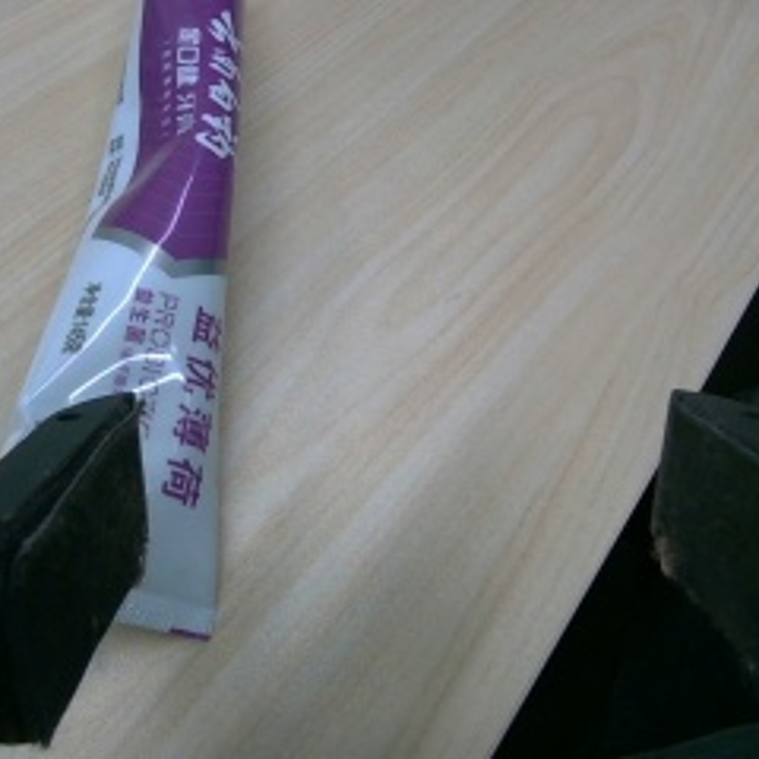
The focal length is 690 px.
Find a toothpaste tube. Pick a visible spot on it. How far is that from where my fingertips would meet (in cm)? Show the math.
Where the fingertips would meet: pixel (406, 425), depth ~ 11.4 cm
Toothpaste tube: pixel (131, 339), depth ~ 12.5 cm
Forward = object depth - fingertip depth = 12.5 - 11.4 = 1.1 cm
Right of the fingertips ~ -4.9 cm
Down from the fingertips ~ -1.5 cm
Total distance = sqrt(forward**2 + right**2 + down**2) = sqrt(1.1**2 + (-4.9)**2 + (-1.5)**2) = 5.2 cm
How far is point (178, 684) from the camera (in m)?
0.119
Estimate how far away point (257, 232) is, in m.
0.173
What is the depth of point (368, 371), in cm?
15.4
